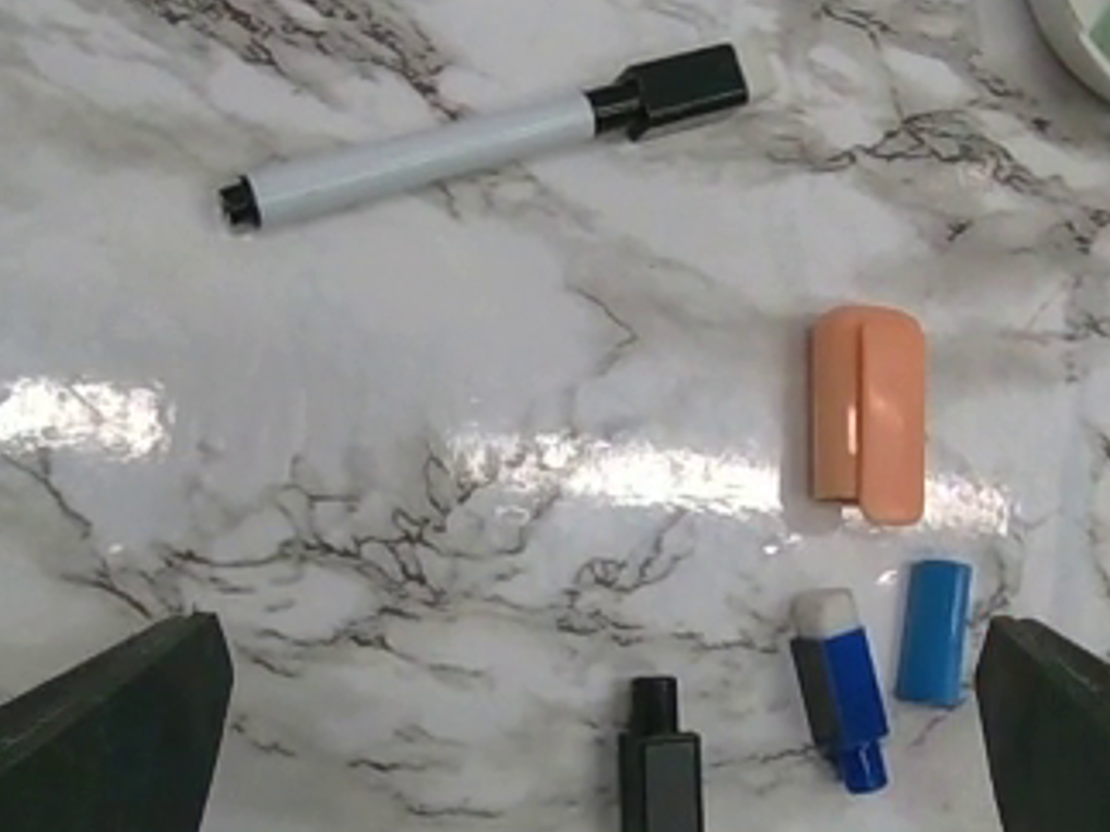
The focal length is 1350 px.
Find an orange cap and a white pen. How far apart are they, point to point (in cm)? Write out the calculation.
Orange cap: pixel (867, 348), depth: about 26.9 cm
White pen: pixel (699, 84), depth: about 26.5 cm
Difference across the image: about 6.2 cm
Depth difference = 26.9 - 26.5 = 0.4 cm
Straight-line distance = sqrt(difference across the image^2 + depth difference^2) = sqrt(6.2^2 + 0.4^2) = 6.2 cm
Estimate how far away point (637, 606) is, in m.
0.264
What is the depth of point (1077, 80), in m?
0.317
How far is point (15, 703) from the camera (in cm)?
11.7
